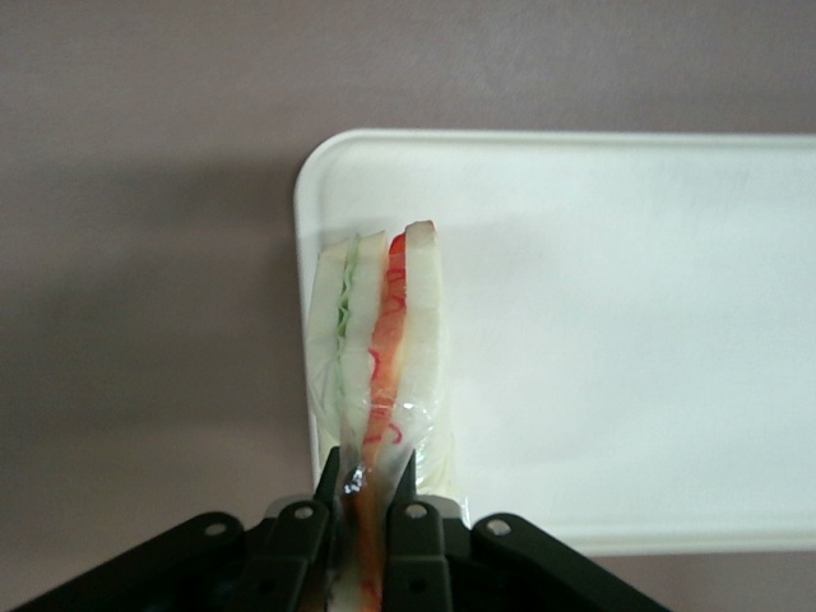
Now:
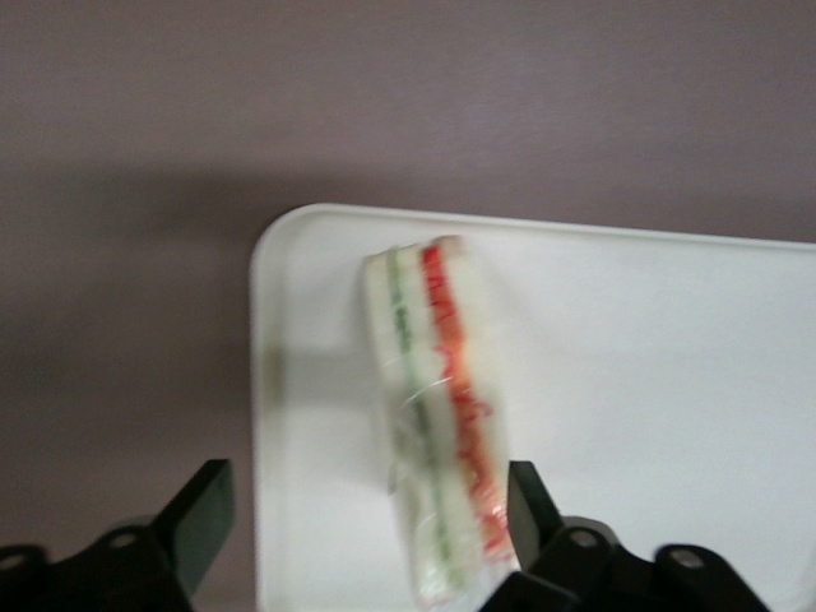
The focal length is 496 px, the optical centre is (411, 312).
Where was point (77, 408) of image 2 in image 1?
[140, 342]
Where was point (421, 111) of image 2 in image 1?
[442, 27]
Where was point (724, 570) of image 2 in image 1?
on the gripper
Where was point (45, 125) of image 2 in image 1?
[89, 71]
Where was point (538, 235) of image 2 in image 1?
[564, 146]
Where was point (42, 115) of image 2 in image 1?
[86, 61]
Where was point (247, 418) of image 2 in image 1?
[295, 345]
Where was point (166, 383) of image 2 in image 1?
[218, 314]
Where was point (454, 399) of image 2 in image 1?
moved
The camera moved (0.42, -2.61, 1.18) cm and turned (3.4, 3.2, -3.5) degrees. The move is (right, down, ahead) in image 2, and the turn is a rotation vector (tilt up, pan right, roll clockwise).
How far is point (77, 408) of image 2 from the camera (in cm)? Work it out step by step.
Same point in image 1: (140, 342)
Lens distortion: small
Without the rotation = (140, 342) rotated by (-3.4, -3.2, 3.5) degrees = (99, 355)
Shift in y = 355 - 408 = -53 px
Pixels from centre = 355 - 312 = 43 px
Depth = (focal length × move down - pixels from centre × move ahead) / shift = (496 × (-2.61) - 43 × 1.18) / (-53) = (-1294.56 - 50.74) / (-53) = -1345.3 / (-53) = 25.4 cm
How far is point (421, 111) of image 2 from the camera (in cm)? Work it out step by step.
Same point in image 1: (442, 27)
Lens distortion: small
Without the rotation = (442, 27) rotated by (-3.4, -3.2, 3.5) degrees = (430, 67)
Shift in y = 67 - 111 = -44 px
Pixels from centre = 67 - 312 = -245 px
Depth = (focal length × move down - pixels from centre × move ahead) / shift = (496 × (-2.61) - (-245) × 1.18) / (-44) = (-1294.56 - (-289.1)) / (-44) = -1005.46 / (-44) = 22.9 cm
